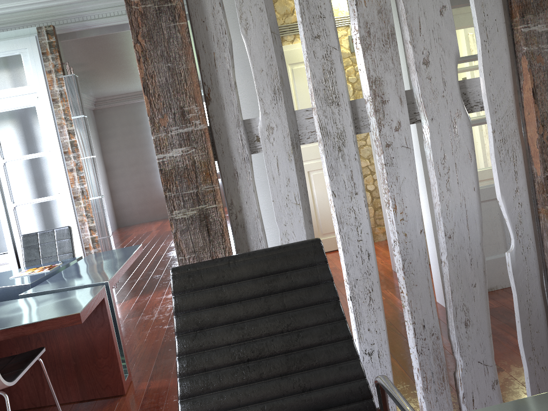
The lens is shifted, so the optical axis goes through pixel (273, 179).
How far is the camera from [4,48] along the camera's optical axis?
4459 mm

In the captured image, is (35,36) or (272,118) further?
(35,36)

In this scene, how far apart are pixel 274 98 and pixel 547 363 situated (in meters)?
1.39

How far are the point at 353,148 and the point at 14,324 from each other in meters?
1.89

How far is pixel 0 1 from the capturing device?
429 cm

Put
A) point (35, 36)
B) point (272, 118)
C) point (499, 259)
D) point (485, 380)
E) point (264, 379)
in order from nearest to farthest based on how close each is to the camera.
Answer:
point (264, 379)
point (272, 118)
point (485, 380)
point (499, 259)
point (35, 36)

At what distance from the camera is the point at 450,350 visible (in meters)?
2.61

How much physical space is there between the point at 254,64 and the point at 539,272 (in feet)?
4.12

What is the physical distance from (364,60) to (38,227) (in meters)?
4.43

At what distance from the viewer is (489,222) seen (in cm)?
330

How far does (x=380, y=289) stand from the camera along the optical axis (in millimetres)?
1662

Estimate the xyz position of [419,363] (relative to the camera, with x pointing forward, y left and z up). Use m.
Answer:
(1.69, -0.52, -0.66)

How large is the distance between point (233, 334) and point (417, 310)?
75 centimetres

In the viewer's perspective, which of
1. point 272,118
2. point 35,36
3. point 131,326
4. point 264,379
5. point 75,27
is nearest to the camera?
point 264,379

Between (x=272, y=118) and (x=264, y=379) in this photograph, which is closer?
(x=264, y=379)

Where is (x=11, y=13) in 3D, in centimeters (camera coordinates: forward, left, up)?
(461, 255, 161)

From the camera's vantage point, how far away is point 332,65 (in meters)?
1.59

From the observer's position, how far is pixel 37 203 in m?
4.93

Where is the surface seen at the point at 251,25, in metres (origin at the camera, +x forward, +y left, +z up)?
(1.56, 0.07, 0.51)

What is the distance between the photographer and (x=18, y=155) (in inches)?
192

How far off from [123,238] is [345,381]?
8613 mm

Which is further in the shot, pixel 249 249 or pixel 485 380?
pixel 485 380

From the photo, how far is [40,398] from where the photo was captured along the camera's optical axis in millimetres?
2832
